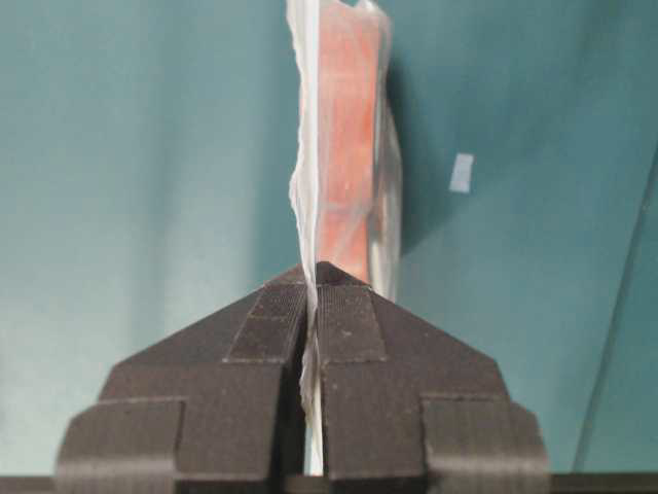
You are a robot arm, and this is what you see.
Q1. checking depth order, the point at (349, 398) or the point at (555, 323) nearer the camera?
(1) the point at (555, 323)
(2) the point at (349, 398)
A1. 2

Q2. checking depth order, the point at (563, 120) or the point at (328, 401) nearer the camera?
(1) the point at (328, 401)
(2) the point at (563, 120)
A2. 1

Q3. Report the point-to-point distance between the point at (555, 323) and the point at (328, 401).
(1) 11 inches
(2) 19 inches
A3. 1

Q4. Camera distance of the point at (44, 138)?
(1) 25 inches
(2) 14 inches
A4. 2

Q5. What distance separates the point at (441, 220) from the camera?
(1) 13 inches
(2) 1 inch
(3) 6 inches
(4) 3 inches
A5. 1

